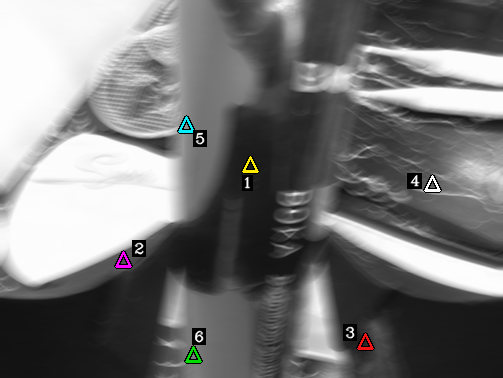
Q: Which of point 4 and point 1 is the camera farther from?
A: point 4
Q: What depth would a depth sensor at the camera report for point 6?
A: 14.4 cm
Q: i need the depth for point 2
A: 9.5 cm
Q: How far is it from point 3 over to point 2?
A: 7.7 cm
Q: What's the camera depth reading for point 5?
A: 10.0 cm
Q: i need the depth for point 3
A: 9.0 cm
